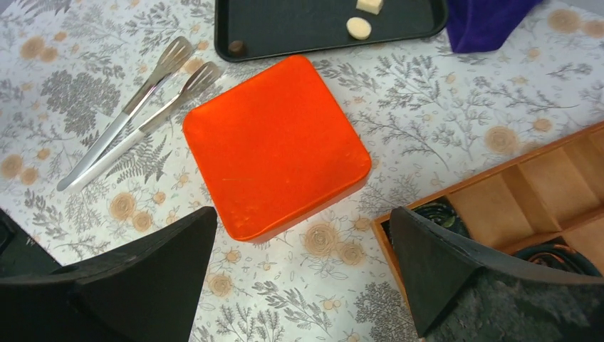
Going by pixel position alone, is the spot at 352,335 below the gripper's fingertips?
yes

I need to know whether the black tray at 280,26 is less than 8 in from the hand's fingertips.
no

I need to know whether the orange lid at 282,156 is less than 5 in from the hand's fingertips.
no

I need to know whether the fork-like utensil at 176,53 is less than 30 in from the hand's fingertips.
yes

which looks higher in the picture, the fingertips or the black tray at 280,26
the black tray at 280,26

